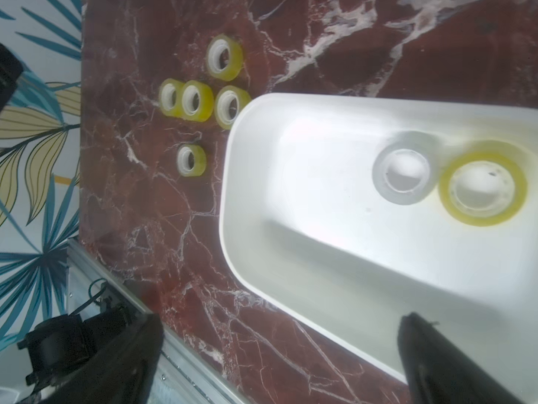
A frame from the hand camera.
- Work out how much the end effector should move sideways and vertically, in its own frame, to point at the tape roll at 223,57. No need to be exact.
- 7 cm left, then 8 cm up
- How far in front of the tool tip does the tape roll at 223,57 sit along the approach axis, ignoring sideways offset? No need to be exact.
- around 29 cm
